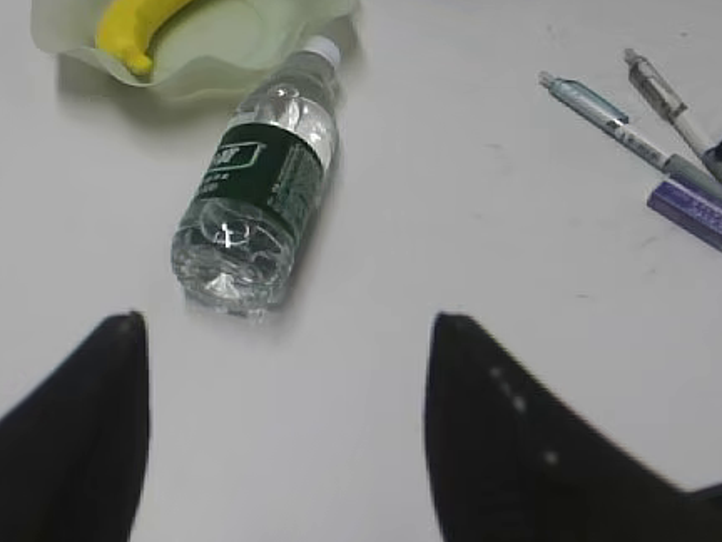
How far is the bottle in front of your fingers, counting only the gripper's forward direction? 25.7 centimeters.
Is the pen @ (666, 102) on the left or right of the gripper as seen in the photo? Right.
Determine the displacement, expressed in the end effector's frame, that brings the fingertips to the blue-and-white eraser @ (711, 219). Right by 22.6 centimeters, then down by 11.1 centimeters, then forward by 29.2 centimeters.
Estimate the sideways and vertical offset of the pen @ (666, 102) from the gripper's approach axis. Right by 23.3 centimeters, then down by 7.4 centimeters.
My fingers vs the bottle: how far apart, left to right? Left by 0.9 centimeters.
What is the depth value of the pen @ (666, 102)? 49.5 centimeters.
